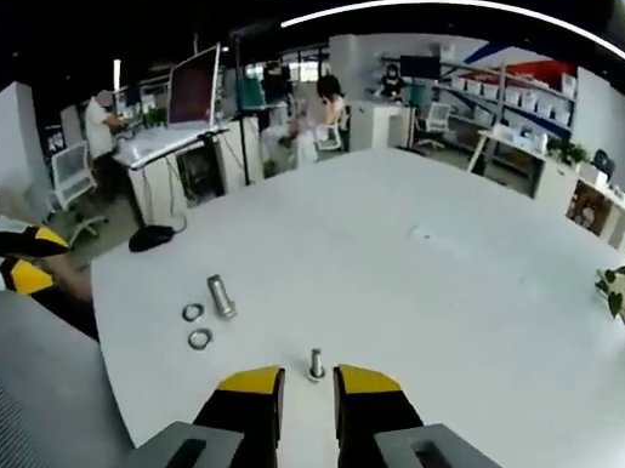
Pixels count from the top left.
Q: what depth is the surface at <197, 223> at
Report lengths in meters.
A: 0.547 m
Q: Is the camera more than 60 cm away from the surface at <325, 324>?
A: no
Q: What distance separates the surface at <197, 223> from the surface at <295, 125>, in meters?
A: 2.006 m
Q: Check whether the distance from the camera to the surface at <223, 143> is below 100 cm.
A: no
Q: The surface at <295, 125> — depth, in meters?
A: 2.279 m
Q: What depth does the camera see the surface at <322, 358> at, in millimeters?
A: 276 mm
